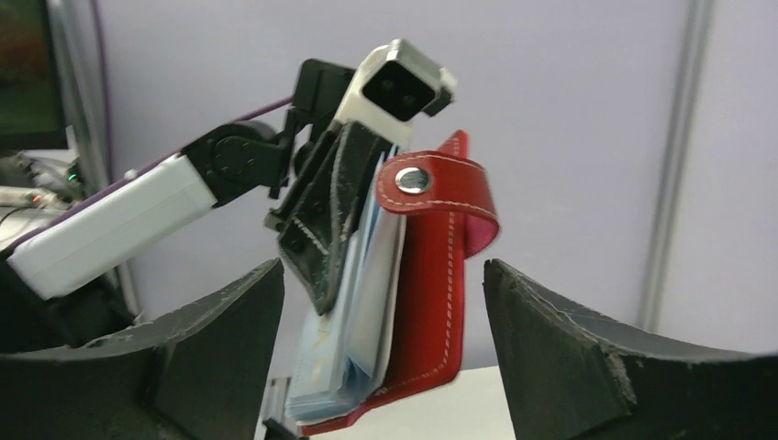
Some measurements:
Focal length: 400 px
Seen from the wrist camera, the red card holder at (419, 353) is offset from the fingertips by 13 mm to the right.
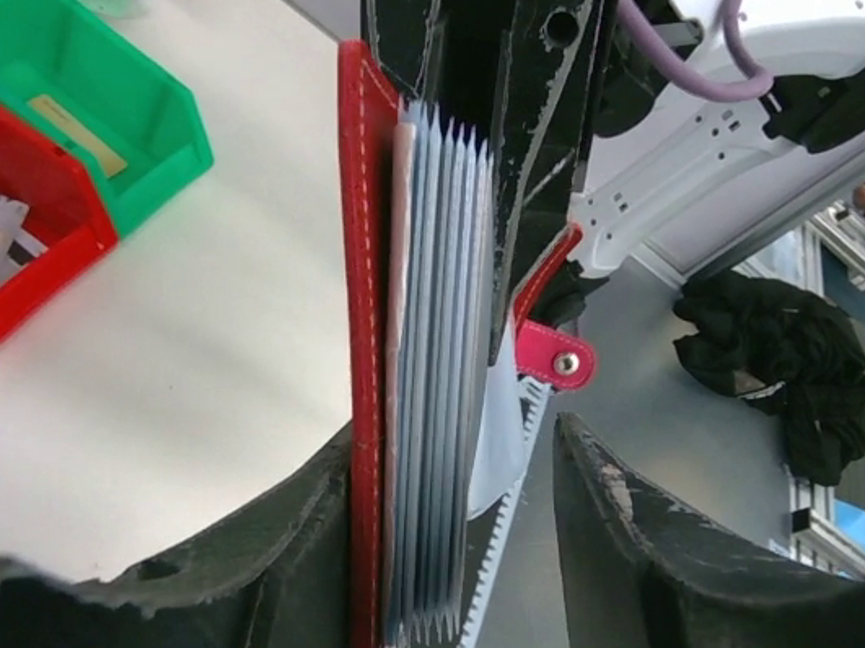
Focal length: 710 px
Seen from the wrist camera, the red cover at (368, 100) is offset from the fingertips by 14 mm to the left.
